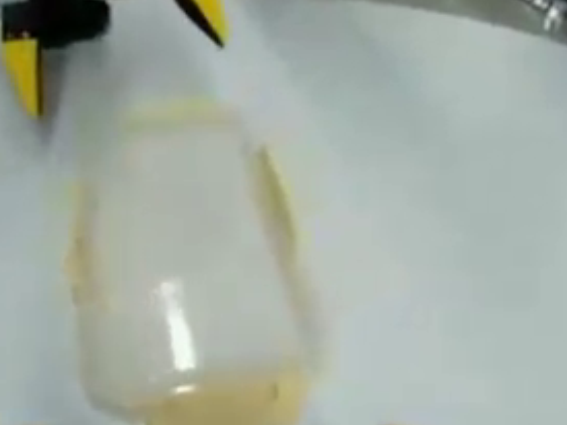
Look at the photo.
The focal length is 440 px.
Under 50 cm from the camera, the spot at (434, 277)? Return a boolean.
true
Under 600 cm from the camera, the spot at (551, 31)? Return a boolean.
true
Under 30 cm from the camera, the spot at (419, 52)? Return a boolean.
false
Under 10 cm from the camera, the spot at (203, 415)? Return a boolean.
false
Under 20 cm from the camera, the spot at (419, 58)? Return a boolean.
false
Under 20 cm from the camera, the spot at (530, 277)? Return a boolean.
false
